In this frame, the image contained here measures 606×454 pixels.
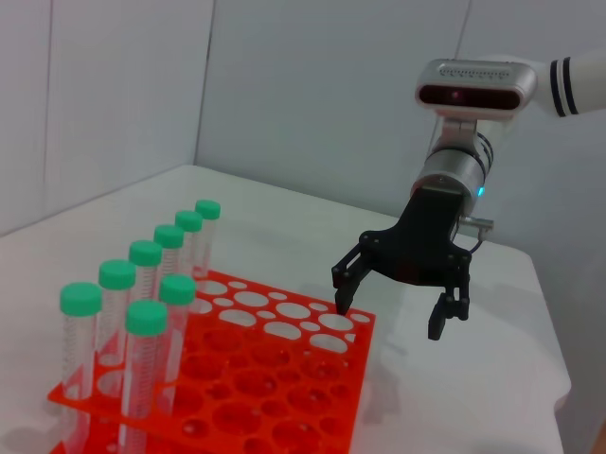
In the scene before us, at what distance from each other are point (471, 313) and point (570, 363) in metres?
0.439

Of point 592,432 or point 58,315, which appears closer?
point 58,315

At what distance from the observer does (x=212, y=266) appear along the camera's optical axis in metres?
0.643

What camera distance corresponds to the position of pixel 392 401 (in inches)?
18.78

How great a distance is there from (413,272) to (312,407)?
14.3 centimetres

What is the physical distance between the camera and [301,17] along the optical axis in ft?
3.024

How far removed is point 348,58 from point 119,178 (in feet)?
1.325

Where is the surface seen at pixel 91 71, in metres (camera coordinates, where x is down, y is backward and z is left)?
(-0.184, -0.677, 0.239)

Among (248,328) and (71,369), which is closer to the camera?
(71,369)

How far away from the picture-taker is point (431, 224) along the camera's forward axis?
0.466 metres

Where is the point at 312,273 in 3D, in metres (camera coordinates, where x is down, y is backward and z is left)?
(0.053, -0.680, -0.019)

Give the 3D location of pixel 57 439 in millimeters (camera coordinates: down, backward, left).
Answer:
(133, -369, 151)

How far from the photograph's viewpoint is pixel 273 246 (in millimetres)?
731

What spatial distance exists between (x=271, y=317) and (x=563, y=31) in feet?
2.189

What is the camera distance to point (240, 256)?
2.230ft

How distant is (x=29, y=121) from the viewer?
60.2 cm

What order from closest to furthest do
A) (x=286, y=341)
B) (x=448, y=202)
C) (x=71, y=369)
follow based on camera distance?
(x=71, y=369), (x=286, y=341), (x=448, y=202)

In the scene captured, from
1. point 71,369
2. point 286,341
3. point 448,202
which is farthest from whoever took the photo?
point 448,202

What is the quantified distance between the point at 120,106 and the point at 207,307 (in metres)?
0.403

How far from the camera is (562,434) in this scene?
1034 mm

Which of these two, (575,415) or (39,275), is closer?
(39,275)

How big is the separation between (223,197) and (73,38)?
12.41 inches

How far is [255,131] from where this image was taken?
3.251 feet
